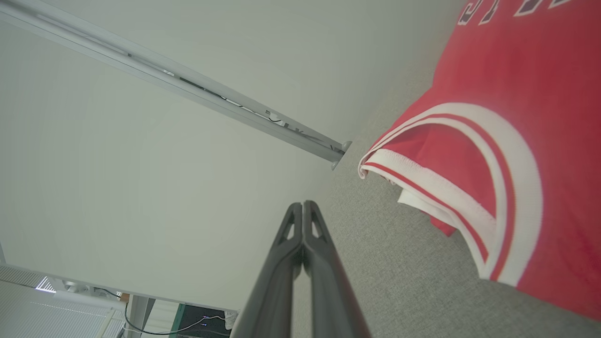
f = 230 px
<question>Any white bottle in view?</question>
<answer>no</answer>
<question>Does the point at (140, 171) fall at a range of less than 1m from the camera?</question>
<answer>yes</answer>
<question>Looking at this photo, what's the depth of the point at (452, 149), in m? Roughly is fine. Reply in plain English.</question>
<answer>The point at (452, 149) appears at a camera distance of 0.15m.</answer>
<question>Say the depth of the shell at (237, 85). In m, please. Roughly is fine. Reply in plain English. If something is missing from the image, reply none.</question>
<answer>none</answer>
